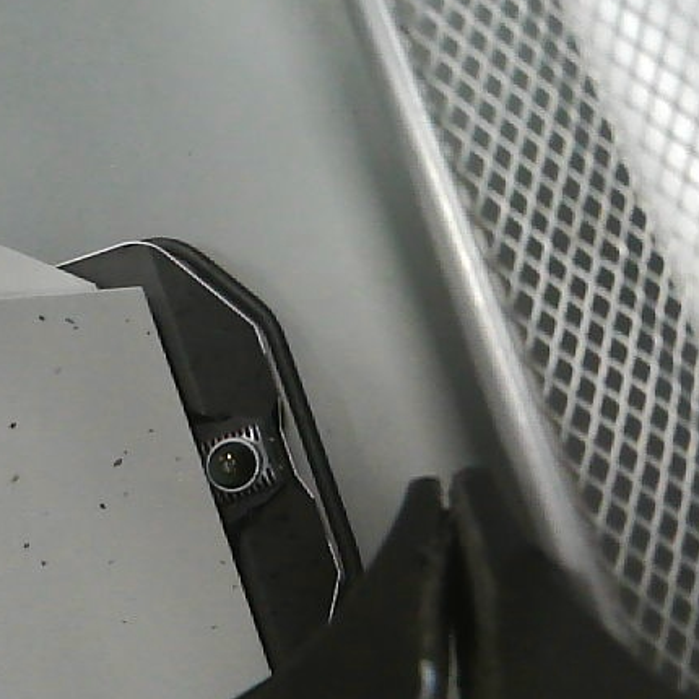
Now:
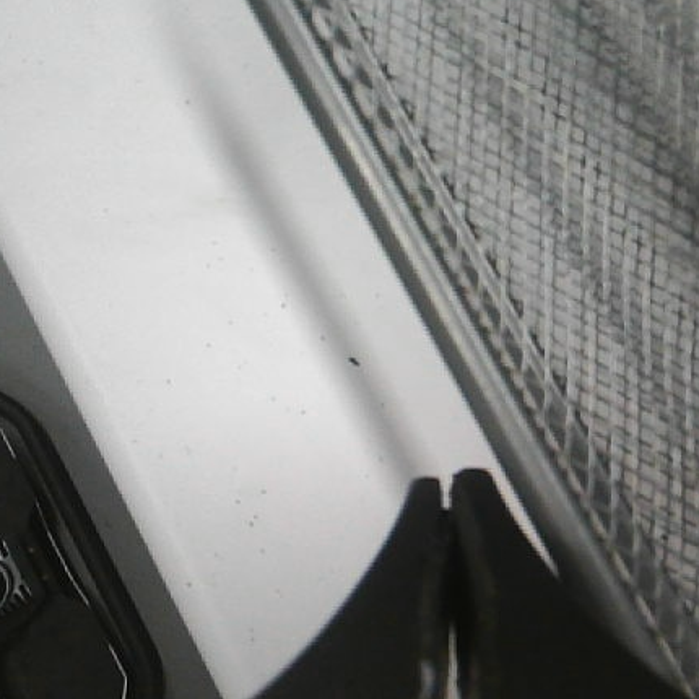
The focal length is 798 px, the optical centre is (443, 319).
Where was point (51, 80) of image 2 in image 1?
out of view
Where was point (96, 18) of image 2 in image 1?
out of view
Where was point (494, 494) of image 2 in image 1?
on the gripper
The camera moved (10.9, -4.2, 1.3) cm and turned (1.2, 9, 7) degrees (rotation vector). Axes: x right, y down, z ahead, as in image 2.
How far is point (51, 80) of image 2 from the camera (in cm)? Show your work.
In image 1: out of view, so can't triangulate
Depth ≈ 19.8 cm
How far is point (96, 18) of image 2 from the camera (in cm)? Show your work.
In image 1: out of view, so can't triangulate
Depth ≈ 20.3 cm
